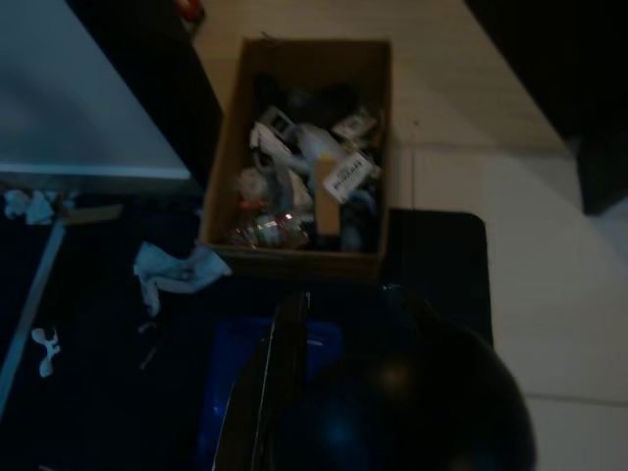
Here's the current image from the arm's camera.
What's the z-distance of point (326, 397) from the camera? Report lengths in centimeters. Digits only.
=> 8.9
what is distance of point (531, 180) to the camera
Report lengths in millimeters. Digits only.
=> 812
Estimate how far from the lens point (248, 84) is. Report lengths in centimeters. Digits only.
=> 76.6
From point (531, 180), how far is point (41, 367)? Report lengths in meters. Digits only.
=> 1.018
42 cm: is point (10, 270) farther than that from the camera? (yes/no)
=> yes
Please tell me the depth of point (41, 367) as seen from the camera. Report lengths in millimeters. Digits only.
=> 714
